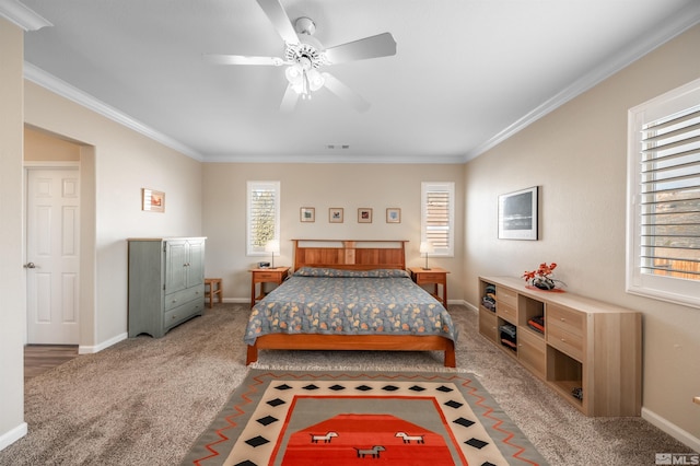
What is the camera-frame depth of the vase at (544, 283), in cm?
316.2
